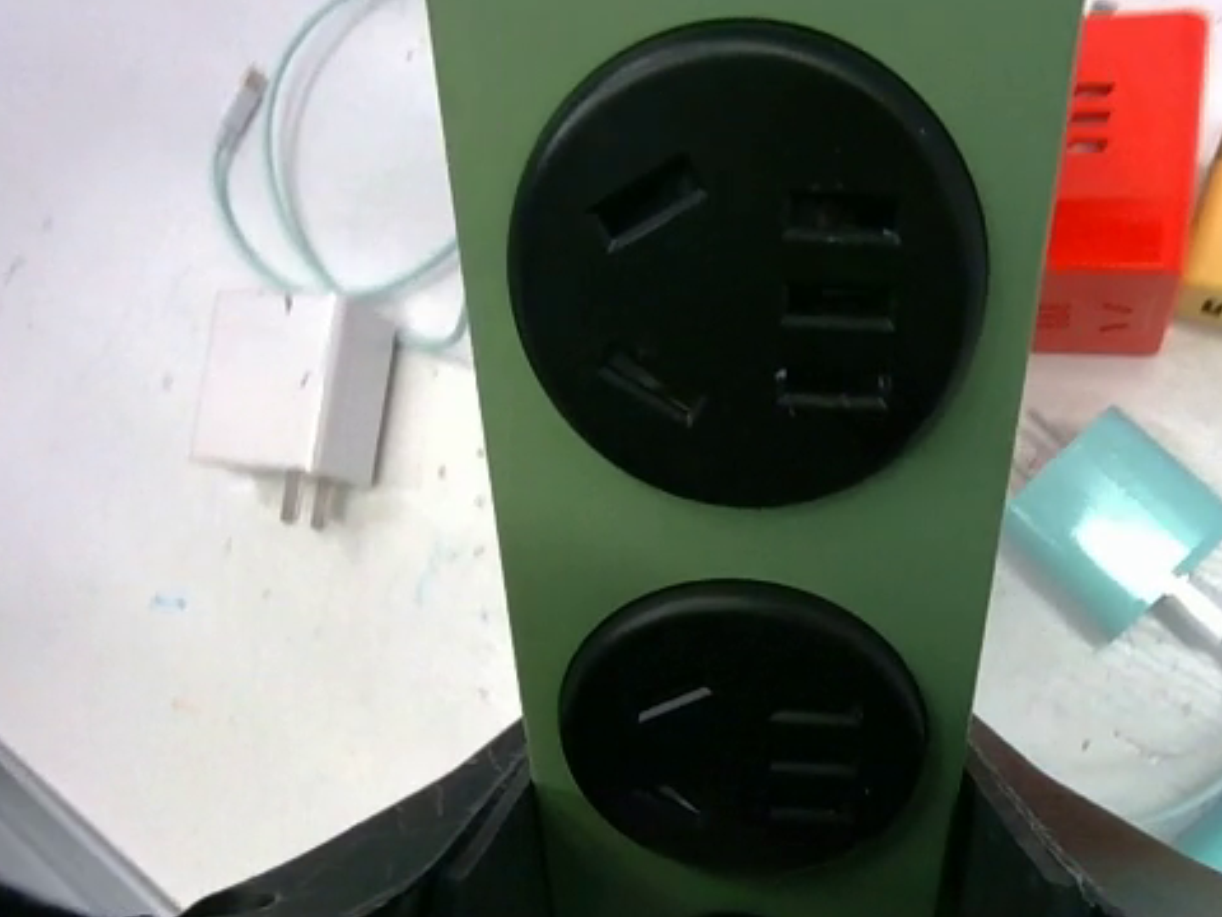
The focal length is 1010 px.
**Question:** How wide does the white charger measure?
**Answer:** 2.2 inches

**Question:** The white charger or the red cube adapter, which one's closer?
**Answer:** The red cube adapter

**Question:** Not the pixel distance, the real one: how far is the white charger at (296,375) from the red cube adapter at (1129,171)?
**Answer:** 9.5 inches

